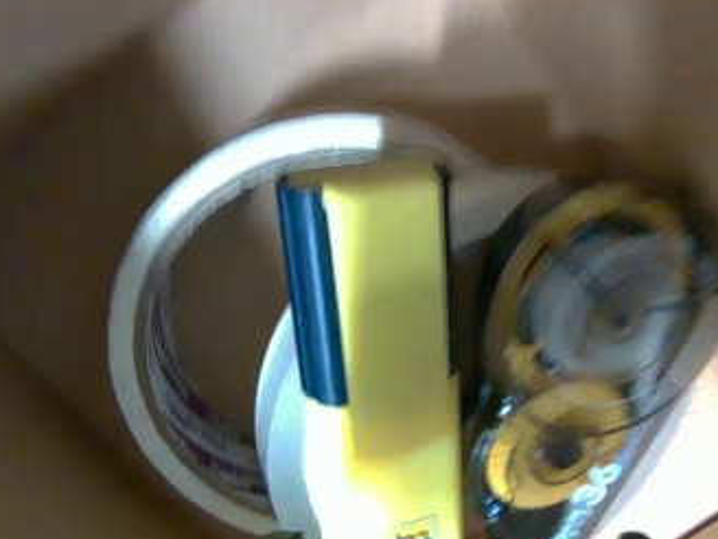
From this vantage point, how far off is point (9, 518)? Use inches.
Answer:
5.3
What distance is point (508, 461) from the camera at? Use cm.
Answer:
12.7
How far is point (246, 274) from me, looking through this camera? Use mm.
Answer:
161
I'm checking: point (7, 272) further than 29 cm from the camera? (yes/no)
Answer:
no
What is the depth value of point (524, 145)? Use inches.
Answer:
6.1
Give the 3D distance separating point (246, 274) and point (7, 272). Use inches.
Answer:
1.9
